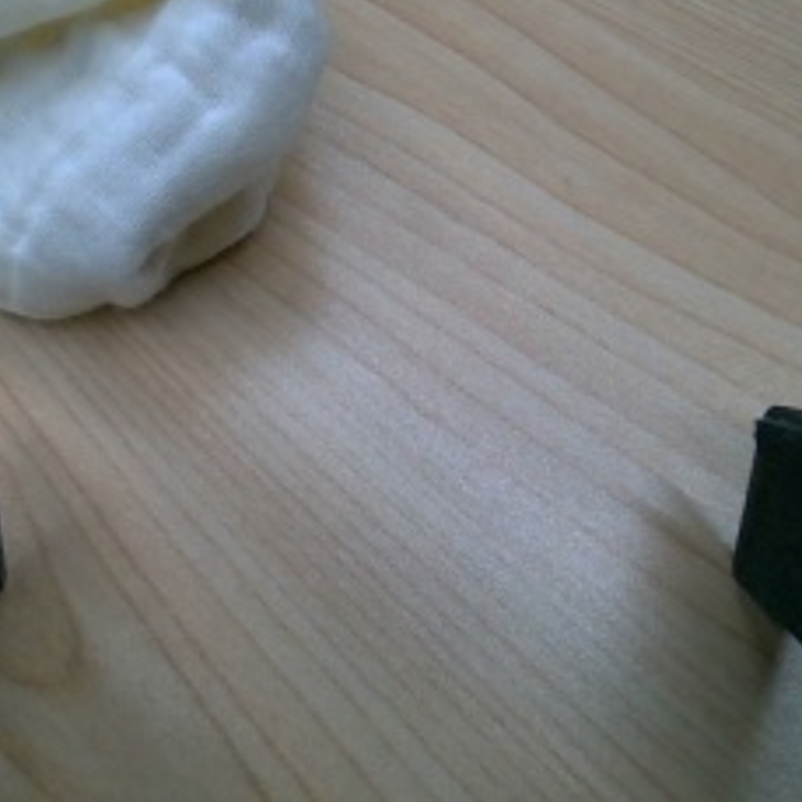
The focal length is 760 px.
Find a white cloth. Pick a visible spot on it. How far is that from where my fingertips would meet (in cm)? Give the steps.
Where the fingertips would meet: pixel (356, 425), depth ≈ 11.2 cm
White cloth: pixel (92, 138), depth ≈ 9.2 cm
Ahead = object depth - fingertip depth = 9.2 - 11.2 = -2.0 cm
Right of the fingertips ≈ -3.4 cm
Down from the fingertips ≈ -3.6 cm
Distance = √(ahead² + right² + down²) = √((-2.0)² + (-3.4)² + (-3.6)²) = 5.3 cm
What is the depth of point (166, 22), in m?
0.091
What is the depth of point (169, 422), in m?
0.105
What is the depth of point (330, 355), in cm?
10.9
